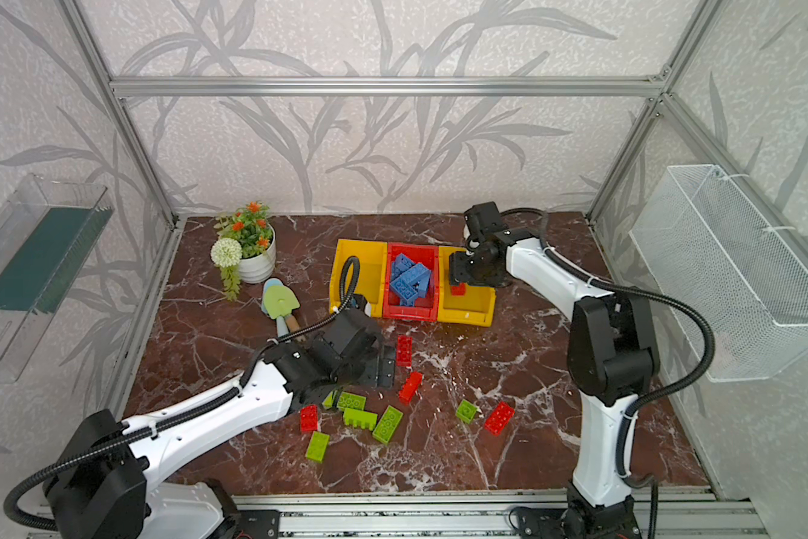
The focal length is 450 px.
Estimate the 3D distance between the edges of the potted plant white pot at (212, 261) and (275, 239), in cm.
14.9
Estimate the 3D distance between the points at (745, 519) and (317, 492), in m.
0.742
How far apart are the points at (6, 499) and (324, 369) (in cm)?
34.6
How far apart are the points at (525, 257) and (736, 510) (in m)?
0.614
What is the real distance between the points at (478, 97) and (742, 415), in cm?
80.1
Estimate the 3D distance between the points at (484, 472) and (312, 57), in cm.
88.3
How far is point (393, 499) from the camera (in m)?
0.805
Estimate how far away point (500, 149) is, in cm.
112.0
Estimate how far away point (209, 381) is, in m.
0.931
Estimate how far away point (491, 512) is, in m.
0.785
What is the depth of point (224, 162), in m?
1.137
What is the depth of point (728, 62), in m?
0.826
